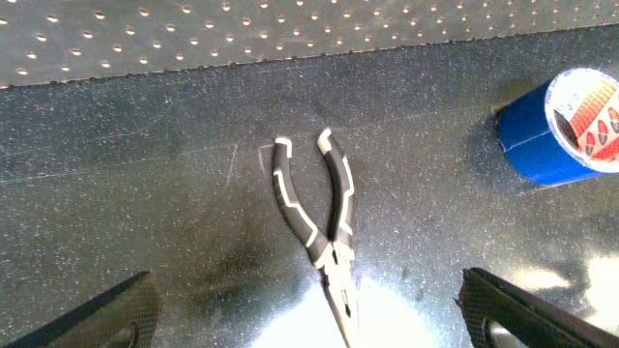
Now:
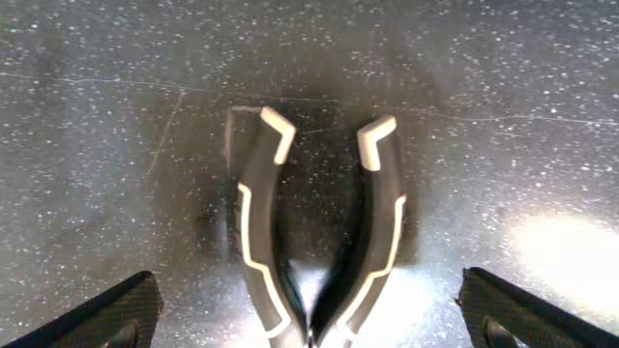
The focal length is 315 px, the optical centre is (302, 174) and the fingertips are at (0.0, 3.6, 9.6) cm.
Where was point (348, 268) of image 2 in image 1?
[335, 203]
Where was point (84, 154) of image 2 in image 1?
[194, 185]
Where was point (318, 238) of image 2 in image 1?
[316, 196]
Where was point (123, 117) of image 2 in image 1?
[210, 164]
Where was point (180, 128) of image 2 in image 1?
[238, 162]
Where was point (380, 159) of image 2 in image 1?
[330, 144]
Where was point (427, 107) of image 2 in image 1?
[342, 127]
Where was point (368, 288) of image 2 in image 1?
[346, 201]
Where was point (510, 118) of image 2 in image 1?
[377, 123]
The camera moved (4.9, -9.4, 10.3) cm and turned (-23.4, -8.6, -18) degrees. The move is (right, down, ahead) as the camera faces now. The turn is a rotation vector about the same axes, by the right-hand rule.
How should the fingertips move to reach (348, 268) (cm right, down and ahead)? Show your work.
Same point in image 1: (335, 203)
Lens distortion: small
With the camera's turn undone = (335, 203) rotated by (23.4, 8.6, 18) degrees = (396, 89)
Disparity in y = 89 - 268 = -179 px
Pixels from centre = 89 - 174 = -85 px
Depth = (focal length · move down - pixels from centre · move ahead) / disparity = (315 · (-9.4) - (-85) · 10.3) / (-179) = (-2961 - (-875.5)) / (-179) = -2085.5 / (-179) = 11.7 cm
Right of the camera = (x - centre x) · depth / focal length = (348 - 302) · 11.7 / 315 = 1.7 cm
Down from the camera = (y - centre y) · depth / focal length = (268 - 174) · 11.7 / 315 = 3.5 cm
From the fingertips = (right, down, depth) - fingertips = (1.7, 3.5, 11.7) - (0.0, 3.6, 9.6) = (1.7, -0.1, 2.1) cm
Between the fingers? no
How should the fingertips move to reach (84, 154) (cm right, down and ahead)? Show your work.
Same point in image 1: (194, 185)
Lens distortion: small
With the camera's turn undone = (194, 185) rotated by (23.4, 8.6, 18) degrees = (260, 25)
Disparity in x = 260 - 84 = 176 px
Pixels from centre = 260 - 302 = -42 px
Depth = (focal length · move right - pixels from centre · move ahead) / disparity = (315 · 4.9 - (-42) · 10.3) / 176 = (1543.5 - (-432.6)) / 176 = 1976.1 / 176 = 11.2 cm
Right of the camera = (x - centre x) · depth / focal length = (84 - 302) · 11.2 / 315 = -7.8 cm
Down from the camera = (y - centre y) · depth / focal length = (154 - 174) · 11.2 / 315 = -0.7 cm
From the fingertips = (right, down, depth) - fingertips = (-7.8, -0.7, 11.2) - (0.0, 3.6, 9.6) = (-7.8, -4.3, 1.6) cm
Between the fingers? no
